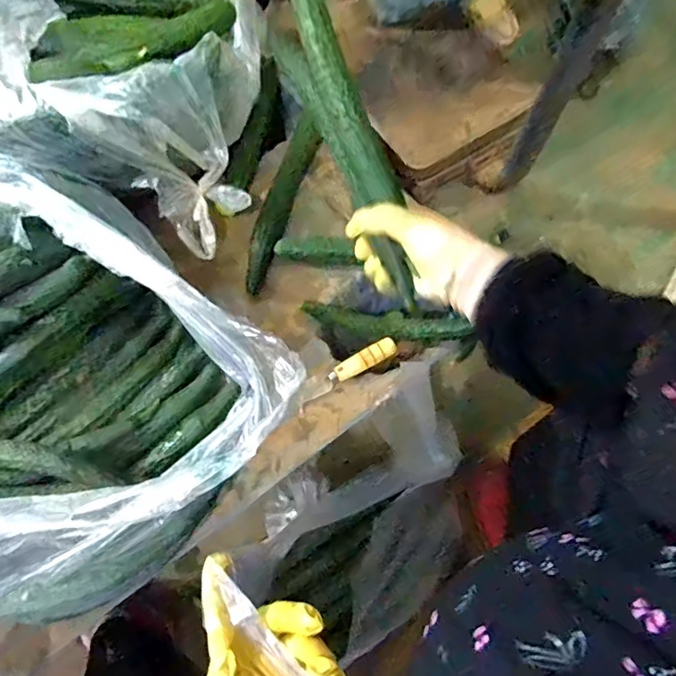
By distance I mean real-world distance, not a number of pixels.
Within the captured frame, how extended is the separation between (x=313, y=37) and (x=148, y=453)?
17.59 inches

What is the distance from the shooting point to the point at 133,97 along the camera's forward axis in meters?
0.637

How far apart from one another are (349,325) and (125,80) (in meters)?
0.401

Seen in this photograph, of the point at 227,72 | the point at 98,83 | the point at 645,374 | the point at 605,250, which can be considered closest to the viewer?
the point at 645,374

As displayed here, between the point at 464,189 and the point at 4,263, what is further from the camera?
the point at 464,189

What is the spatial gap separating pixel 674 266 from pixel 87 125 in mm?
958

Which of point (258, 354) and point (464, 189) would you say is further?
point (464, 189)

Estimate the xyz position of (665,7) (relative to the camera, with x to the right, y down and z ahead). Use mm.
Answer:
(691, -688, 1299)

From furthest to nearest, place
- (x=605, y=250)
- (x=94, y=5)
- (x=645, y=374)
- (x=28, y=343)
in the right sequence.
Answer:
(x=605, y=250) > (x=94, y=5) > (x=28, y=343) > (x=645, y=374)

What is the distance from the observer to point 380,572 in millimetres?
614

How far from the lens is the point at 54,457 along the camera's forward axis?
20.95 inches

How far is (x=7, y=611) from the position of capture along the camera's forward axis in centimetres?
45.4

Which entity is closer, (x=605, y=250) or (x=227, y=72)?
(x=227, y=72)

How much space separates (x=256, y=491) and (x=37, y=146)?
0.489 metres

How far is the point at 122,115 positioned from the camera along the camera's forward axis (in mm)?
637

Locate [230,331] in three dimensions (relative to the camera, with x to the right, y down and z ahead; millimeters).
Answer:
(-104, -2, 502)

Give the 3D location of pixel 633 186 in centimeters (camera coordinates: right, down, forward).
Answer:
(59.6, -29.3, 118.9)

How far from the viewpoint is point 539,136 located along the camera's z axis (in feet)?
3.067

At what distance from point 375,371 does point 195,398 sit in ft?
0.773

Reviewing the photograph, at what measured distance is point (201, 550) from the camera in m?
0.751

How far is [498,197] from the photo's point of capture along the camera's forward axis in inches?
41.74

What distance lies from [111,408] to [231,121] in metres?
0.422

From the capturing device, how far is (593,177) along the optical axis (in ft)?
3.822
